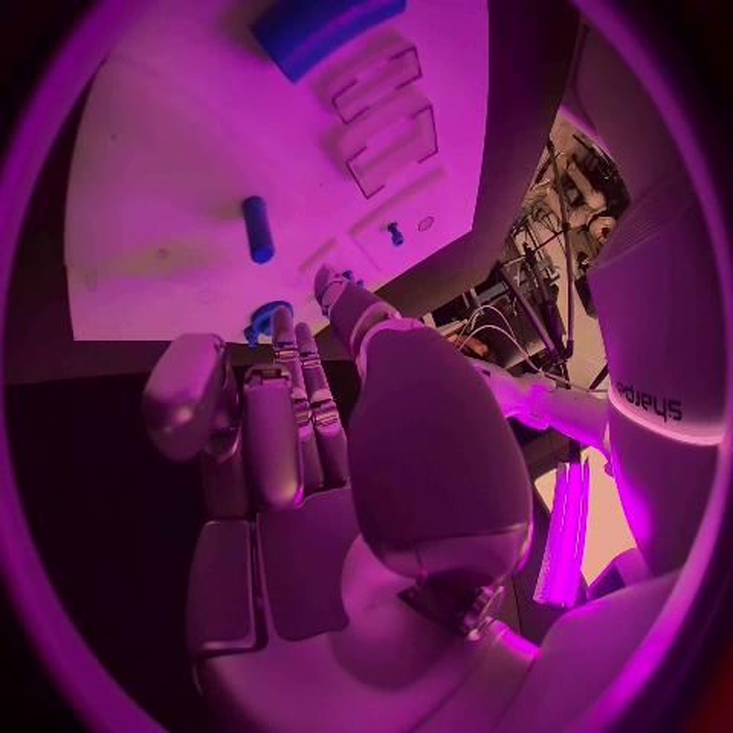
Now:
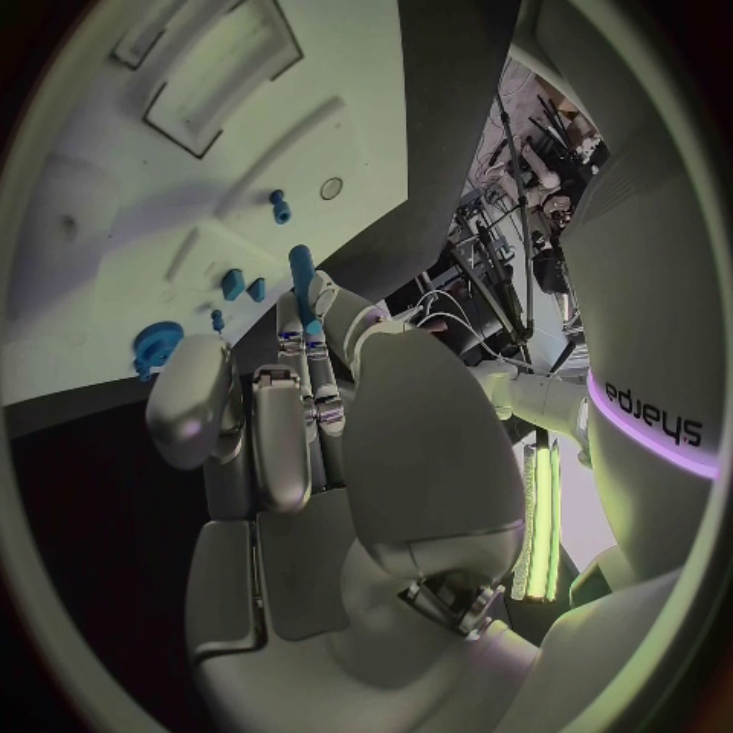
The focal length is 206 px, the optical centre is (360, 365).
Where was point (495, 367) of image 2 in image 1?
[535, 380]
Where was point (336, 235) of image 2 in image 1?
[418, 255]
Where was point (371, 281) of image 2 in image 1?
[431, 295]
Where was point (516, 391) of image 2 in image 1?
[553, 403]
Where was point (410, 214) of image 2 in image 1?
[470, 239]
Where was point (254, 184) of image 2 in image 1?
[382, 216]
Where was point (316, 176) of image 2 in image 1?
[419, 215]
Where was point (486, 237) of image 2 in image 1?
[532, 258]
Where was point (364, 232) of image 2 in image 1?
[436, 254]
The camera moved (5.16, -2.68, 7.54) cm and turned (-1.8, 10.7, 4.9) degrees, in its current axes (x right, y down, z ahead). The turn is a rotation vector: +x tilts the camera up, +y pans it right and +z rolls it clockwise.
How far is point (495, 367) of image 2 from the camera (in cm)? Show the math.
Same point in image 1: (535, 380)
Lens distortion: too large to triangulate
Depth ≈ 43.5 cm
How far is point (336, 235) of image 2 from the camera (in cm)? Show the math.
Same point in image 1: (418, 255)
Lens distortion: too large to triangulate
Depth ≈ 23.4 cm
